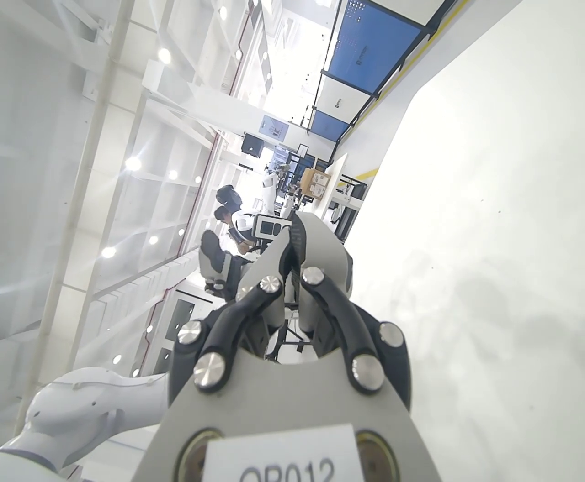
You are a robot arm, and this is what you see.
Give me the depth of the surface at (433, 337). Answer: 22.6cm.
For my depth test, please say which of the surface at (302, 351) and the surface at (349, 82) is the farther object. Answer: It would be the surface at (349, 82).
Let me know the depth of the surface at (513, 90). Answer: Maybe 24.6cm.
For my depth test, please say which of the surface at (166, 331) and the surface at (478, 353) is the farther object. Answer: The surface at (166, 331) is the more distant one.
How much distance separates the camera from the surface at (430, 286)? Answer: 25.7cm or so.
